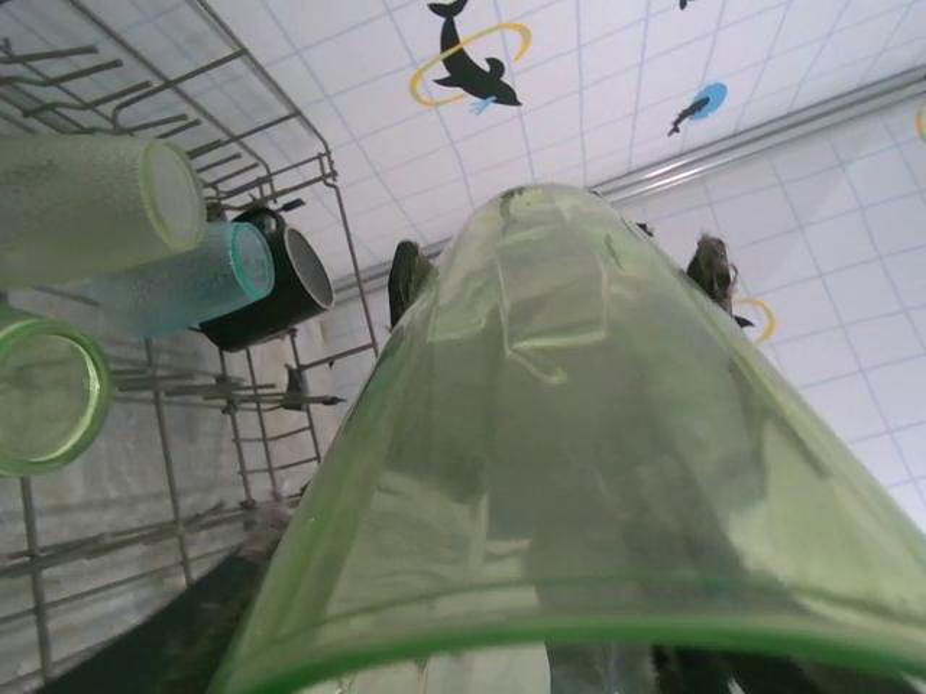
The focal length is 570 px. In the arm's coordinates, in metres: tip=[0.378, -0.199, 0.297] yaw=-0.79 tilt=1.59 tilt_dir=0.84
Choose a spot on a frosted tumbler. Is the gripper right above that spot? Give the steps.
Frosted tumbler: pixel (87, 203)
Going straight down, the gripper lands: left of the picture
Offset right in the picture ~ -0.087 m (as if seen from straight overhead; perspective puts the point's pixel right of the landing spot)
Offset up in the picture ~ 0.188 m
Picture right, in the arm's axes = (cos(yaw), sin(yaw)) = (cos(-0.79), sin(-0.79)) = (0.704, -0.710)
Picture up, in the arm's axes = (-sin(yaw), cos(yaw)) = (0.710, 0.704)
Move = offset right * picture right + offset up * picture up = -0.087 * (0.704, -0.710) + 0.188 * (0.710, 0.704) = (0.072, 0.194) m
Goal = tip + move = (0.378, -0.199) + (0.072, 0.194) = (0.450, -0.005) m
Length of the move = sqrt(0.072**2 + 0.194**2) = 0.207 m
Lined up (within 0.02 m)? 0.207 >= 0.02, so no
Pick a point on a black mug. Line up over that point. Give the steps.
Black mug: pixel (282, 289)
Going straight down, the gripper lands: left of the picture
Offset right in the picture ~ 0.013 m
Offset up in the picture ~ 0.356 m
Picture right, in the arm's axes = (cos(yaw), sin(yaw)) = (cos(-0.79), sin(-0.79)) = (0.704, -0.710)
Picture up, in the arm's axes = (-sin(yaw), cos(yaw)) = (0.710, 0.704)
Move = offset right * picture right + offset up * picture up = 0.013 * (0.704, -0.710) + 0.356 * (0.710, 0.704) = (0.262, 0.241) m
Goal = tip + move = (0.378, -0.199) + (0.262, 0.241) = (0.640, 0.042) m
Length of the move = sqrt(0.262**2 + 0.241**2) = 0.356 m
Lined up before the move (within 0.02 m)? 0.356 >= 0.02, so no
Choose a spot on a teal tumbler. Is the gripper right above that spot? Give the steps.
Teal tumbler: pixel (203, 282)
Going straight down, the gripper lands: left of the picture
Offset right in the picture ~ -0.025 m (as if seen from straight overhead; perspective puts the point's pixel right of the landing spot)
Offset up in the picture ~ 0.278 m
Picture right, in the arm's axes = (cos(yaw), sin(yaw)) = (cos(-0.79), sin(-0.79)) = (0.704, -0.710)
Picture up, in the arm's axes = (-sin(yaw), cos(yaw)) = (0.710, 0.704)
Move = offset right * picture right + offset up * picture up = -0.025 * (0.704, -0.710) + 0.278 * (0.710, 0.704) = (0.180, 0.213) m
Goal = tip + move = (0.378, -0.199) + (0.180, 0.213) = (0.558, 0.014) m
Length of the move = sqrt(0.180**2 + 0.213**2) = 0.279 m
Lined up (within 0.02 m)? 0.279 >= 0.02, so no
